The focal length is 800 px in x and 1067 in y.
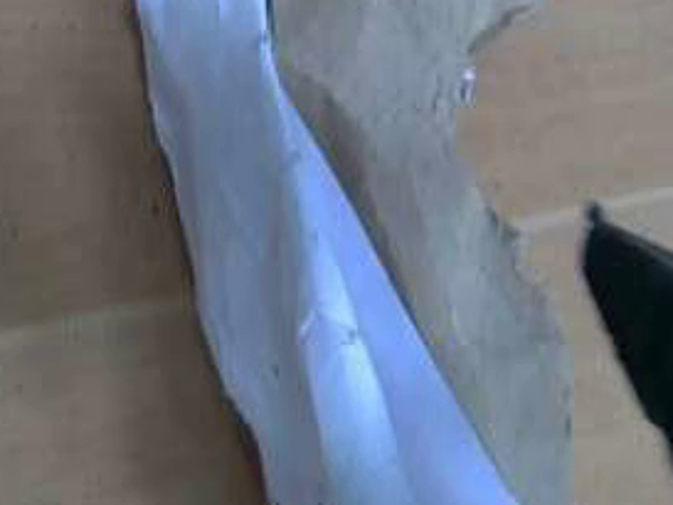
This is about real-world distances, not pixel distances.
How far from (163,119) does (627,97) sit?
14.4cm

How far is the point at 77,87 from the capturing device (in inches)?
6.47

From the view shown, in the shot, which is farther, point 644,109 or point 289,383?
point 644,109

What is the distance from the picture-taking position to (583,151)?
0.23 m

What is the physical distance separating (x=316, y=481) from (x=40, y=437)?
56mm

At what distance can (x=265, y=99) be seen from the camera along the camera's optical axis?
0.14 meters

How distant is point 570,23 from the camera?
241mm

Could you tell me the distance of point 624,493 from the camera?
8.57 inches

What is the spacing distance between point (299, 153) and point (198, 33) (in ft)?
0.10

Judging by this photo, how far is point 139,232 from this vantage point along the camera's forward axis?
165 millimetres

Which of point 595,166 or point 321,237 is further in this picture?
point 595,166

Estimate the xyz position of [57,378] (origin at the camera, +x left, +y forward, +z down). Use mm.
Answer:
(55, 151, 19)

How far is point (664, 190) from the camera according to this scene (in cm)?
24.5

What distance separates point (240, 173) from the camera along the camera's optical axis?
0.14m

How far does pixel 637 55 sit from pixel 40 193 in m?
0.18

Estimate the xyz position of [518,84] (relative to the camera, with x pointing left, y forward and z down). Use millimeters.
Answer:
(-48, 226, -34)
